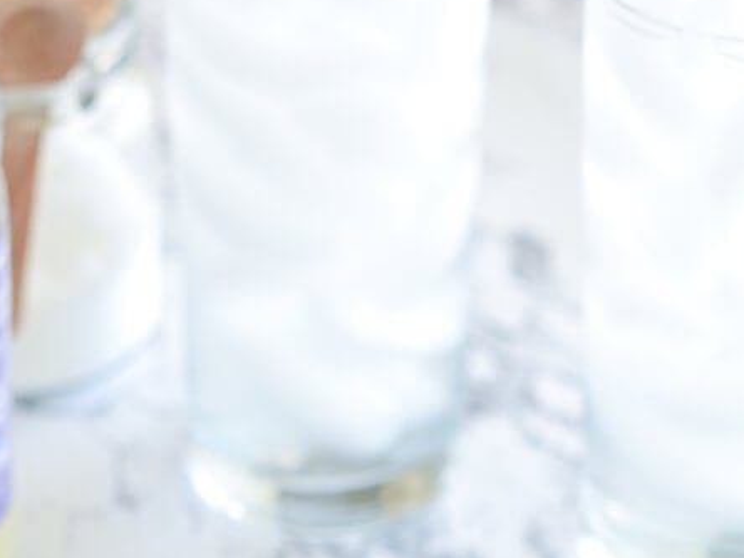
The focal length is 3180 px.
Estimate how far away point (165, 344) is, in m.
0.89
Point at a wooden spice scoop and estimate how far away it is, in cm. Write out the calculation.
Pixel: (25, 64)
Edges: (15, 322), (36, 0)
Apparent size = √((36 - 15)² + (322 - 0)²) = 323 px
Real size ≈ 7.9 cm
Depth = focal length · real size / apparent size = 3180 · 7.9 / 323 = 77.8 cm
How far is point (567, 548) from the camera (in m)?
0.81
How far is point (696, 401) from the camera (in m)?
0.73
